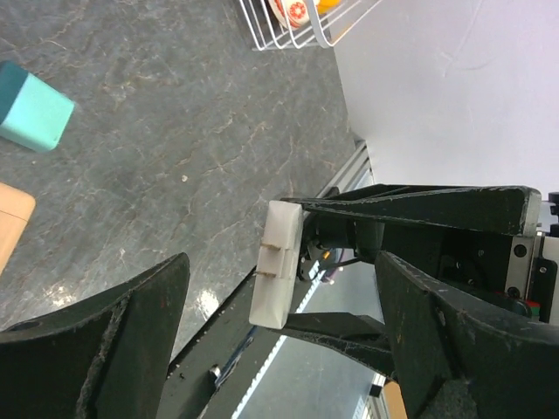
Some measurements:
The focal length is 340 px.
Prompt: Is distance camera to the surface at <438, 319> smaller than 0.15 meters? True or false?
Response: true

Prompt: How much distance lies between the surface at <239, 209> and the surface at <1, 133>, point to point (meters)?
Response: 0.251

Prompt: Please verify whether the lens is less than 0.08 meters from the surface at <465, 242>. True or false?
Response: false

